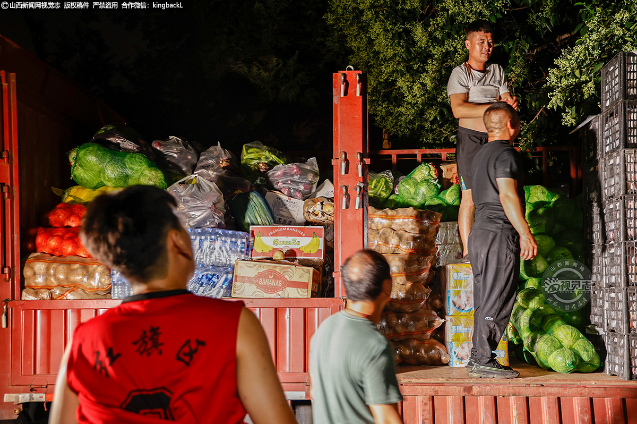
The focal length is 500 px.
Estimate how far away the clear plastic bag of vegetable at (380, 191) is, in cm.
534.8
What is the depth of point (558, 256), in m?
4.45
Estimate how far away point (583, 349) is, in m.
3.69
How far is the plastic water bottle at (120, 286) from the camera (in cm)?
417.6
